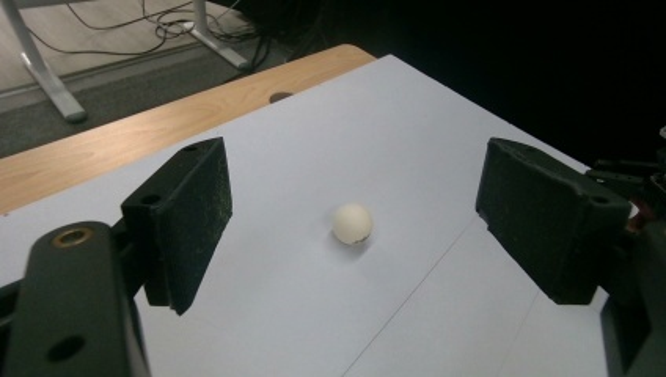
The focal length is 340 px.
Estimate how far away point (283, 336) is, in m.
0.27
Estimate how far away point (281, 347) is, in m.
0.26
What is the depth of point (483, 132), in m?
0.53
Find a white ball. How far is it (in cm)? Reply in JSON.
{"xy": [352, 219], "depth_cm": 32.0}
